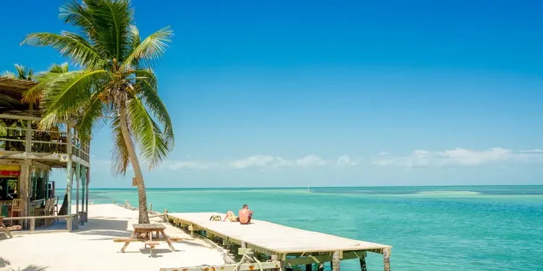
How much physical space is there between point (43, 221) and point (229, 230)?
9.10 m

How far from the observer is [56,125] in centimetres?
2167

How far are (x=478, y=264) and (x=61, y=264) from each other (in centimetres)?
1646

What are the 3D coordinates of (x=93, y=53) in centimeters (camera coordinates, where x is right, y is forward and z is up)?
(-589, 1603, 271)

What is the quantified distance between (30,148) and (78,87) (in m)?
4.08

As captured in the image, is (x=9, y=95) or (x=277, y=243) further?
(x=9, y=95)

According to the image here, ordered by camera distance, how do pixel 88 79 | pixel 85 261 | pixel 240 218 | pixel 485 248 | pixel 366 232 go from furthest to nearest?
pixel 366 232, pixel 485 248, pixel 240 218, pixel 88 79, pixel 85 261

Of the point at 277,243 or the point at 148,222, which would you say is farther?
the point at 148,222

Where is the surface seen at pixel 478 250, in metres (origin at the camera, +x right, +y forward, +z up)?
(10.53, 24.64, -5.87)

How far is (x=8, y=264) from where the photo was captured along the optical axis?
11328mm

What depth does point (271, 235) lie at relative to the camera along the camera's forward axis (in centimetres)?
1462

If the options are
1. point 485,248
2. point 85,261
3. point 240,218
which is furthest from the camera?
point 485,248

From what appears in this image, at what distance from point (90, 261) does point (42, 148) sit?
11.4 m

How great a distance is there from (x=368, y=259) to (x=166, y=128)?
1004 centimetres

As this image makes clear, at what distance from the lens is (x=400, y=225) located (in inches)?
1487

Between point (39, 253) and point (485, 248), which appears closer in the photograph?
point (39, 253)

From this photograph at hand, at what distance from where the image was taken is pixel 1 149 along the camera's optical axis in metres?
24.2

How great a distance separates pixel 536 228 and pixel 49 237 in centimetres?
3400

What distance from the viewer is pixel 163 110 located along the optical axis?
16.3 m

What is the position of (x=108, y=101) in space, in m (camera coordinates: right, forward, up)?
(-5.59, 16.64, 1.17)

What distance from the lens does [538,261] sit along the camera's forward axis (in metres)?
21.9

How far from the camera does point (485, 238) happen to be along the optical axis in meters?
29.9

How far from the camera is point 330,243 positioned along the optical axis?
1273cm
